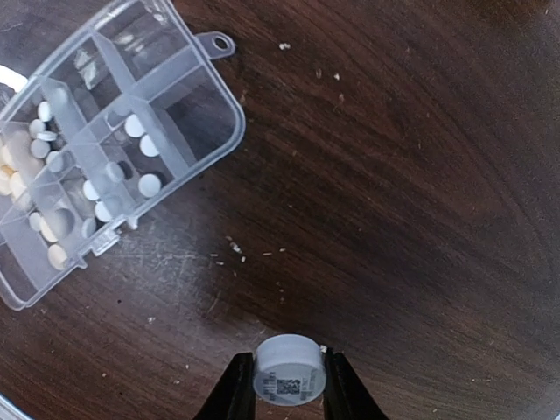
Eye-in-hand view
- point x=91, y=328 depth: 109 millimeters
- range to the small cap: 78 millimeters
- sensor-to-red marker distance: Not in view
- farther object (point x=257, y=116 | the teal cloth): No teal cloth visible
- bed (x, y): Bed not visible
